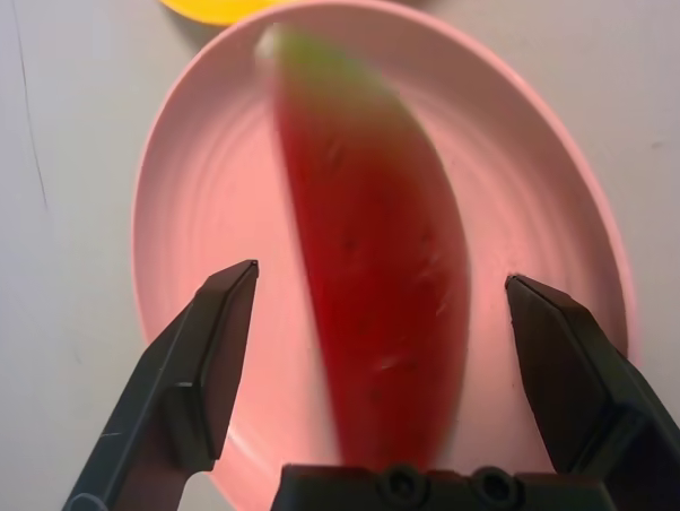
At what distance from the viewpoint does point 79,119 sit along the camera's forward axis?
0.933 feet

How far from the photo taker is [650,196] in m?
0.109

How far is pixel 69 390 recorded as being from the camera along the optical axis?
1.135 feet

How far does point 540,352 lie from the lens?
0.104 meters

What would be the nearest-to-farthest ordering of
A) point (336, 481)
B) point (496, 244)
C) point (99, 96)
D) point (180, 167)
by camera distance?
point (336, 481) < point (496, 244) < point (180, 167) < point (99, 96)

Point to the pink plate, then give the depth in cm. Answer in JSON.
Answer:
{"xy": [504, 191], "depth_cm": 13.3}

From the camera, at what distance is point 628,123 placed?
10.9 centimetres

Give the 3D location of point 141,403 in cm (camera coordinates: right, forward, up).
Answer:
(-3.3, 7.5, -2.5)

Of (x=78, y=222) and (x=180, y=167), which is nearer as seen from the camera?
(x=180, y=167)

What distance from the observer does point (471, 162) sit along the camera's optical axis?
13.8cm

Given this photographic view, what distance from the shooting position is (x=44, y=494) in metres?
0.370

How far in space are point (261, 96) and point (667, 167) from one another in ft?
0.441

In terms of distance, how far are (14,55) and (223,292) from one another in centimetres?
34.7

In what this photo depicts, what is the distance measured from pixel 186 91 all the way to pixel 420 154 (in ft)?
0.323

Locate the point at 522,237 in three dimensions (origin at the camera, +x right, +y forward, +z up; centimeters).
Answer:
(5.4, 13.1, 0.5)

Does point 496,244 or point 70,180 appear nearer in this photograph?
point 496,244

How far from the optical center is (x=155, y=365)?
0.082 meters

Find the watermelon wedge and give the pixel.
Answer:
(381, 360)

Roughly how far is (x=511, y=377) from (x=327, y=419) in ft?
0.266
